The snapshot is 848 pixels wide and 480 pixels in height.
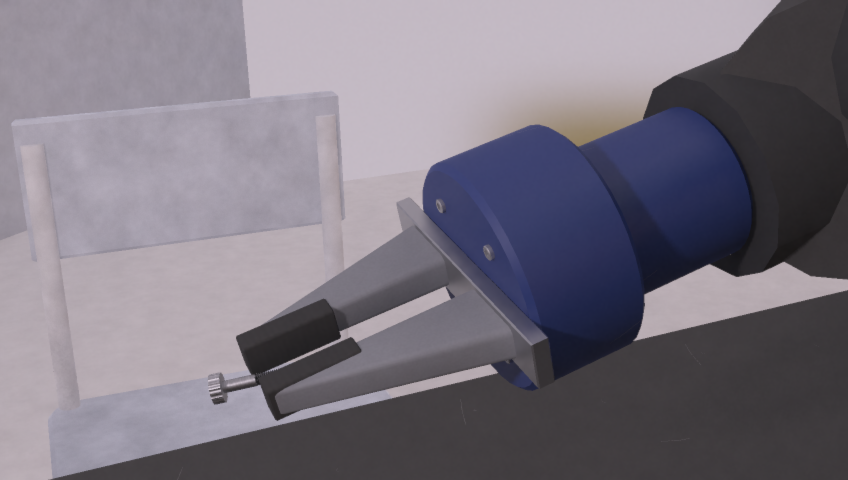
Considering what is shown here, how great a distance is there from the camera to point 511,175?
1.067ft

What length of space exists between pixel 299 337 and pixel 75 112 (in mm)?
4046

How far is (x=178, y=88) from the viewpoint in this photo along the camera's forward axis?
15.417 ft

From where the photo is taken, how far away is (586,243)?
1.043ft

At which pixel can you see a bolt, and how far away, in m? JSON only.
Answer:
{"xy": [226, 386], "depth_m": 0.327}

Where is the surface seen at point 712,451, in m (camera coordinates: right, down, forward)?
(0.168, 0.123, 0.614)

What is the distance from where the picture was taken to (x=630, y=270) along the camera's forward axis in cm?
32.3

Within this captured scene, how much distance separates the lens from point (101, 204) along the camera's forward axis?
1.368m

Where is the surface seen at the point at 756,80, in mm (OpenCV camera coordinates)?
(111, -53, 352)

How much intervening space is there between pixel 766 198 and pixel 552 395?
0.366 m

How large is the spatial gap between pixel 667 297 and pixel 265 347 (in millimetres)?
2810

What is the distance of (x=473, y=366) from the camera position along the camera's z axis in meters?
0.322

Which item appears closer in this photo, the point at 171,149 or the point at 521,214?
the point at 521,214

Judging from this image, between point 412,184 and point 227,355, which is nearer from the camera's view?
point 227,355

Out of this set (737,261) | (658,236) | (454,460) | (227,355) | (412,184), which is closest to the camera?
(658,236)

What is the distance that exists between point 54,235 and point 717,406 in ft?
3.132

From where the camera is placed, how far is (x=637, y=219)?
1.106 feet

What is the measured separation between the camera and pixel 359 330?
2879 mm
